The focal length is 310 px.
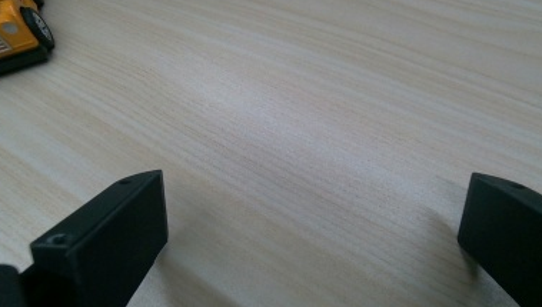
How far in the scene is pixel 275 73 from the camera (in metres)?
0.131

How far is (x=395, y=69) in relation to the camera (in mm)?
129

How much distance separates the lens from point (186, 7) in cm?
15.5

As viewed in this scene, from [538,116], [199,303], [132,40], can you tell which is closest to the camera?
[199,303]

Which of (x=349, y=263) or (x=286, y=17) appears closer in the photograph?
(x=349, y=263)

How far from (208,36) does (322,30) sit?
5.2 cm

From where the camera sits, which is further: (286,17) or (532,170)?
(286,17)

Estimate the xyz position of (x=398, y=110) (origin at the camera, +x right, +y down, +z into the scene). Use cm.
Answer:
(4.9, -1.7, 11.8)

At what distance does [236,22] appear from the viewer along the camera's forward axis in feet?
0.485

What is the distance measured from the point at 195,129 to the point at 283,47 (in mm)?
54

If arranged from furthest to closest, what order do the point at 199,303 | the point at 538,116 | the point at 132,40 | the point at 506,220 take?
the point at 132,40 > the point at 538,116 > the point at 199,303 > the point at 506,220

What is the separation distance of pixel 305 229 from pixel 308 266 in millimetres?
11

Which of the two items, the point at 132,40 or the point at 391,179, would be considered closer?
the point at 391,179

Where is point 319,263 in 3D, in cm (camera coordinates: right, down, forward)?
(1.5, 3.3, 9.2)

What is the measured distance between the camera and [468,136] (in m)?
0.111

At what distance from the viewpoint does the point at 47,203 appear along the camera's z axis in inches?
4.19

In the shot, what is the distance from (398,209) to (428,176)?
1.7 cm

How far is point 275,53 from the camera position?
137 millimetres

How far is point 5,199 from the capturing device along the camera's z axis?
0.355ft

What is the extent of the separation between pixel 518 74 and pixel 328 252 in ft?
0.357

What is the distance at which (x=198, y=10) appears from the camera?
0.153 metres

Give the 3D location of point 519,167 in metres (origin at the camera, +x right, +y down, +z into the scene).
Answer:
(0.086, 0.005, 0.104)

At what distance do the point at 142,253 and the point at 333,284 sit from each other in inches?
2.10
